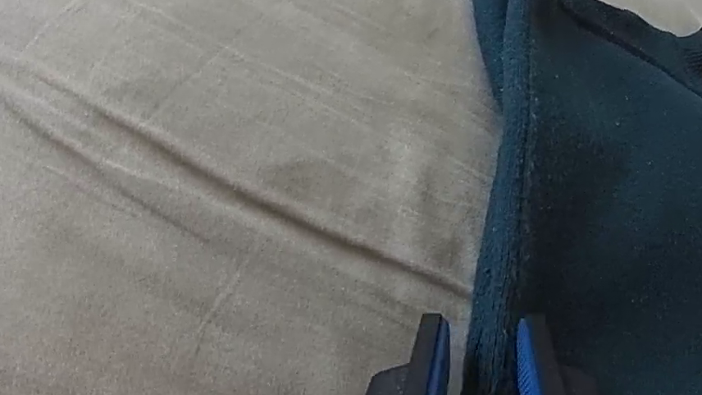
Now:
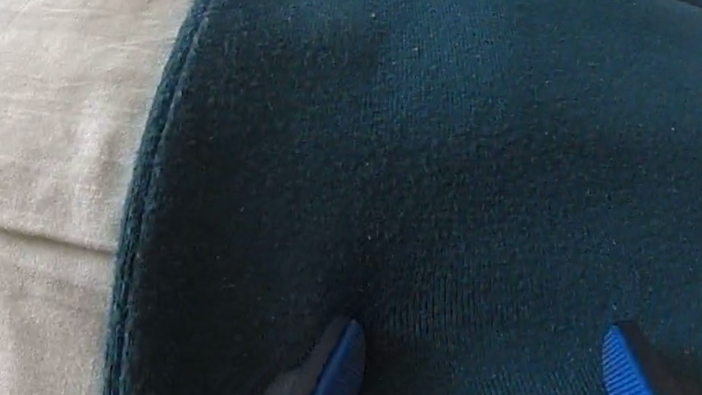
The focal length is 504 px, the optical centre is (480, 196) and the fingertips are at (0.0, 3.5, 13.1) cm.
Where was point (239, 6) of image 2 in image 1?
[550, 92]
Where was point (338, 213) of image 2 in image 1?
[615, 281]
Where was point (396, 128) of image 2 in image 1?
[646, 225]
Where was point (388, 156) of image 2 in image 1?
[644, 246]
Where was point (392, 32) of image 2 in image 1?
[632, 143]
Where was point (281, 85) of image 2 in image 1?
[584, 175]
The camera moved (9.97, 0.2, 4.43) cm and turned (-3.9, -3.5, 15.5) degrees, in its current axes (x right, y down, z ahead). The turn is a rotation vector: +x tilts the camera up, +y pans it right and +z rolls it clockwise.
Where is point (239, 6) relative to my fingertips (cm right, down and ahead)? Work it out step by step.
In image 1: (550, 92)
Lens distortion: too large to triangulate
Depth ≈ 14.7 cm
Right of the camera ≈ -8.1 cm
Down from the camera ≈ -6.4 cm
From the fingertips = (right, down, depth) − fingertips = (-8.1, -6.4, 14.7) − (0.0, 3.5, 13.1) = (-8.1, -9.9, 1.6) cm
Between the fingers? no
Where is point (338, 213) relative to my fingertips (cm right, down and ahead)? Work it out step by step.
In image 1: (615, 281)
Lens distortion: small
With the camera's turn undone = (615, 281) rotated by (3.9, 3.5, -15.5) degrees = (661, 204)
Disparity in x = 661 − 338 = 323 px
Pixels from centre = 661 − 480 = 181 px
Depth = (focal length × move right − pixels from centre × move ahead) ÷ disparity = (504 × 9.97 − 181 × 4.43) ÷ 323 = (5024.88 − 801.83) ÷ 323 = 4223.05 ÷ 323 = 13.1 cm
Right of the camera = (x − centre x) × depth ÷ focal length = (338 − 480) × 13.1 ÷ 504 = -3.7 cm
Down from the camera = (y − centre y) × depth ÷ focal length = (213 − 196) × 13.1 ÷ 504 = 0.4 cm
From the fingertips = (right, down, depth) − fingertips = (-3.7, 0.4, 13.1) − (0.0, 3.5, 13.1) = (-3.7, -3.1, 0.0) cm
Between the fingers? no
